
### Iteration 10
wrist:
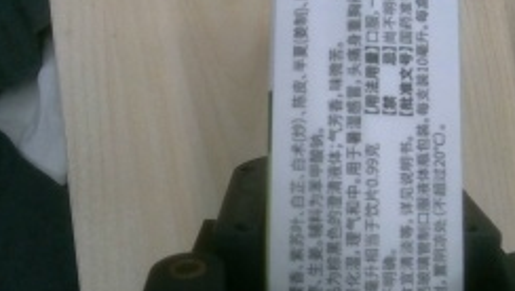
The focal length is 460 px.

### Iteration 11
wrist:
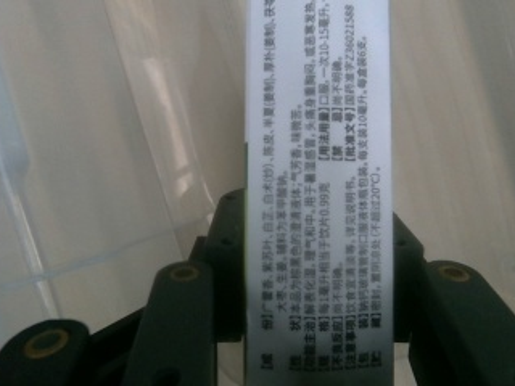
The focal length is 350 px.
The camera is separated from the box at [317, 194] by 2.7 inches.
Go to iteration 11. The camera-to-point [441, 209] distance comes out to 6.5 inches.
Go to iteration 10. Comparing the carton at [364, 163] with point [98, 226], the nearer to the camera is the carton at [364, 163].
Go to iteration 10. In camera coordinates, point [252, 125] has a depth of 6.2 inches.
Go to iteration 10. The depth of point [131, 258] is 6.0 inches.
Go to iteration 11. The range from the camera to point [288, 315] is 2.7 inches.
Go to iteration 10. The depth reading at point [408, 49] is 2.8 inches.
